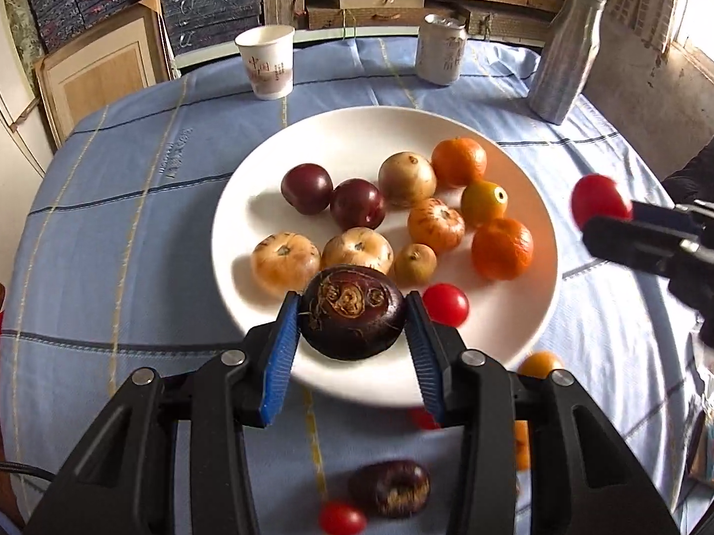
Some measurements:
### Looking at the dark brown round fruit at (352, 313) and the paper cup at (266, 47), which would be longer if you measured them in real life?
The paper cup.

### To reach the white oval plate at (349, 142), which way would the small red tomato at (596, 194) need to slide across the image, right or left?
Left.

### For the small red tomato at (596, 194) to end up at the paper cup at (266, 47), does it shift right or left?
Left.

### Would getting the white oval plate at (349, 142) to the dark brown round fruit at (352, 313) involve moving it closer to the camera or farther from the camera?
Closer.

### The dark brown round fruit at (352, 313) is fixed in place. Closer to the camera or farther from it: which way does the paper cup at (266, 47) have to go to reach it?
Closer.

### To land on the paper cup at (266, 47), should the small red tomato at (596, 194) move up or down on screen?
Up.

